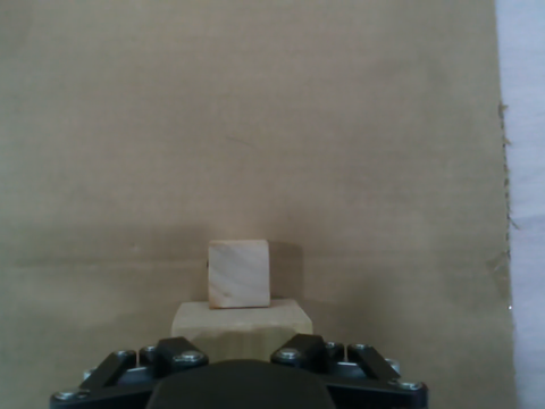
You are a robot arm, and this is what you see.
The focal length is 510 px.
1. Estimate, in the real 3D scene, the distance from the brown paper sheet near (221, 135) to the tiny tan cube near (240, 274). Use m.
0.097 m
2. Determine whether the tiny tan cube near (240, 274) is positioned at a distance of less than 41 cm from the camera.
yes
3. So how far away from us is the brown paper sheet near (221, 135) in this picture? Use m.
0.280 m
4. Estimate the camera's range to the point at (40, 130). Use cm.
27.3 cm
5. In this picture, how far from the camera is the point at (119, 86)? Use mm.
277 mm
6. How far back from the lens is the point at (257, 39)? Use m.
0.283 m
